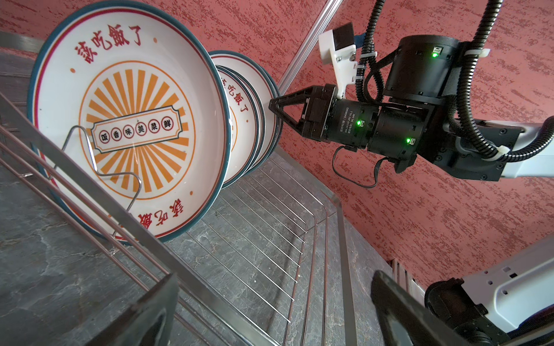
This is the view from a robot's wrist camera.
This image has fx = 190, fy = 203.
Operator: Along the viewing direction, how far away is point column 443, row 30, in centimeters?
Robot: Approx. 56.9cm
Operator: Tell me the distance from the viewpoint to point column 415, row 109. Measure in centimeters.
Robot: Approx. 22.5cm
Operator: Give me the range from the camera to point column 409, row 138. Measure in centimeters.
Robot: Approx. 22.4cm
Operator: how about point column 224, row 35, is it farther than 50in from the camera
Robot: No
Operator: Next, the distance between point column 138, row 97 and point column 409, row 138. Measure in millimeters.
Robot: Approx. 291mm
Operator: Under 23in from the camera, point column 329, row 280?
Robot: Yes
